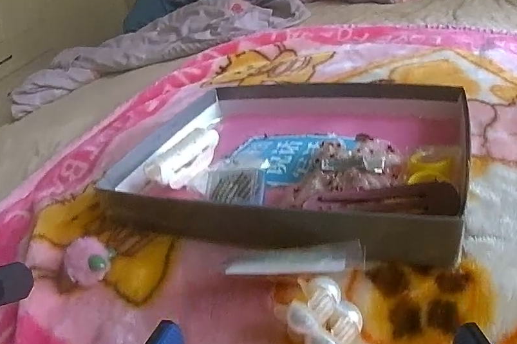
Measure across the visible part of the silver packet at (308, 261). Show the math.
Real size ≈ 8.2 cm
Edge pixels: (225, 270), (364, 256)
Size in the image = √((364 - 225)² + (270 - 256)²) = 140 px
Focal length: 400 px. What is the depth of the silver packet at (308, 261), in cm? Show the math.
Distance from the camera = focal length × real size / size in the image = 400 × 8.2 / 140 = 23.4 cm
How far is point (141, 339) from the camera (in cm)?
23.8
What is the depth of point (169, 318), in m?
0.25
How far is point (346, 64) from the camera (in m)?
0.57
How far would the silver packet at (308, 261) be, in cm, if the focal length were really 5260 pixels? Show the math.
Distance from the camera = focal length × real size / size in the image = 5260 × 8.2 / 140 = 308.1 cm
